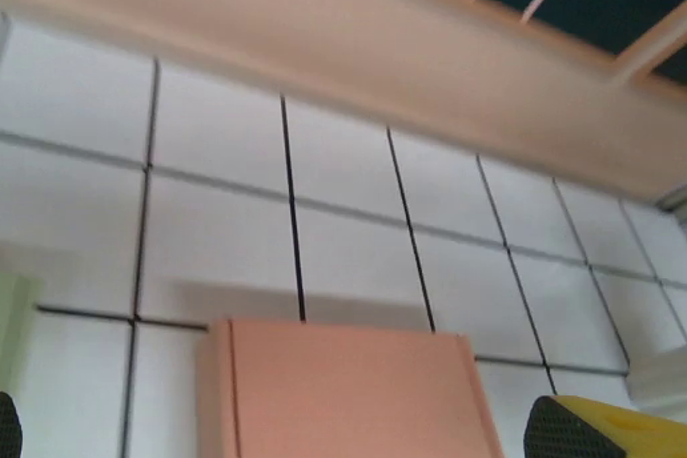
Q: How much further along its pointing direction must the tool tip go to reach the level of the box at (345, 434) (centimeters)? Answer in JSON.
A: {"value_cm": 10.4}
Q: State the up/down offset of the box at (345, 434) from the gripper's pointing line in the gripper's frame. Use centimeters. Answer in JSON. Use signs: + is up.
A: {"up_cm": -11.9}
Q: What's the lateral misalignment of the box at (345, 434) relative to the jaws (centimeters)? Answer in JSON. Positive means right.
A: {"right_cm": 3.5}
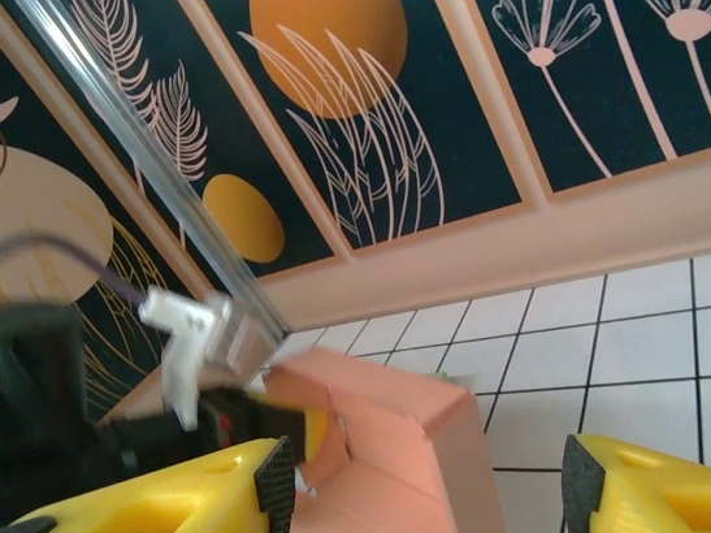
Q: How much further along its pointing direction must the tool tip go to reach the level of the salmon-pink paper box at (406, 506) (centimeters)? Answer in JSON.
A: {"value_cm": 16.7}
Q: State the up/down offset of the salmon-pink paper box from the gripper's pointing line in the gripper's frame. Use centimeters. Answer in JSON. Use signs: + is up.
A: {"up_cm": -21.7}
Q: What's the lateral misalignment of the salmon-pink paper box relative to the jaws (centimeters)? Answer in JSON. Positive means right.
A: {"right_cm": -0.9}
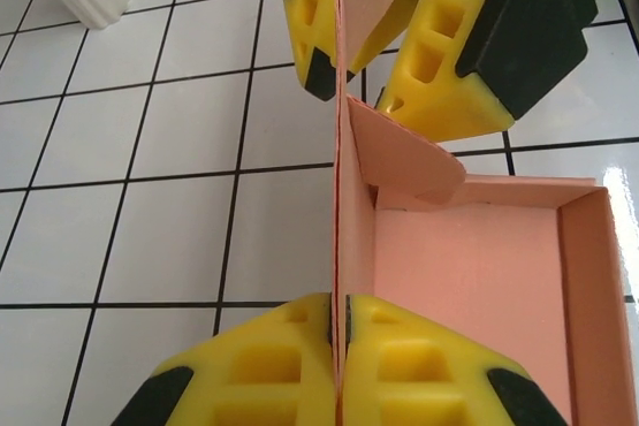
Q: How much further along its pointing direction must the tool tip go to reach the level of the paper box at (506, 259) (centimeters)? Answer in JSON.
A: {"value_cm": 11.6}
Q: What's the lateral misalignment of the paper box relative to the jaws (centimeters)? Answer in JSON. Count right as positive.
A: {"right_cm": 8.6}
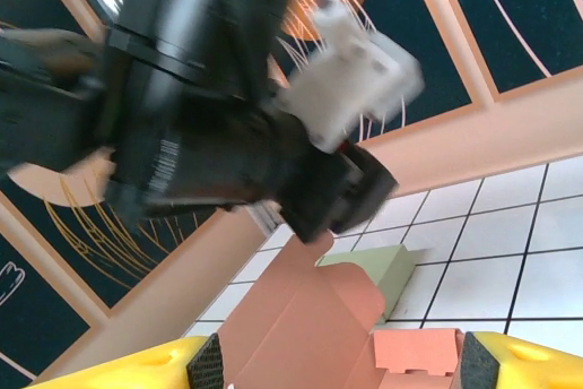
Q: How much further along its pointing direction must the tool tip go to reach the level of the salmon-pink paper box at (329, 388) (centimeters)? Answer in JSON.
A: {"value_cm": 21.4}
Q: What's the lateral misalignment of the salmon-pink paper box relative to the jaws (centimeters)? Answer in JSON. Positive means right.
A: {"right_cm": -0.4}
